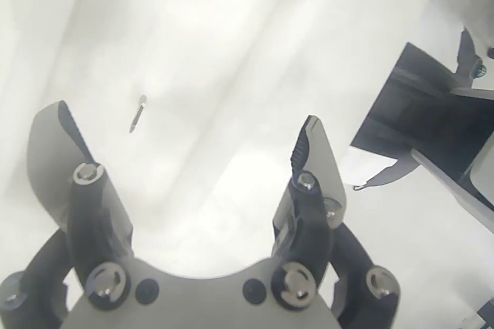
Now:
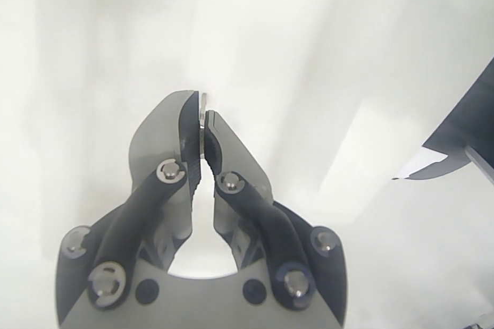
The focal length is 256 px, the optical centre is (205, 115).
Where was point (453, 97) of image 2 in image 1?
[369, 94]
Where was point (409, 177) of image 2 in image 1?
[367, 183]
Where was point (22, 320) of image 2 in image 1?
out of view
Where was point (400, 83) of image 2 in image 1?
[319, 84]
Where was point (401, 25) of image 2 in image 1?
[310, 35]
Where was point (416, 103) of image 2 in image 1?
[337, 101]
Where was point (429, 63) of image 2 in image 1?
[341, 66]
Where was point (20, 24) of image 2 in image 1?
out of view
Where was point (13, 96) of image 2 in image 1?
out of view
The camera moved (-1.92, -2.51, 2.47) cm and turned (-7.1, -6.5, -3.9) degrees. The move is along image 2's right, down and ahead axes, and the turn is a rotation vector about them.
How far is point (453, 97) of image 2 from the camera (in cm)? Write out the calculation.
Same point in image 1: (369, 94)
Lens distortion: too large to triangulate
Depth ≈ 22.3 cm
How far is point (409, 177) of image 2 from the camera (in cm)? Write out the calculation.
Same point in image 1: (367, 183)
Lens distortion: too large to triangulate
Depth ≈ 79.7 cm
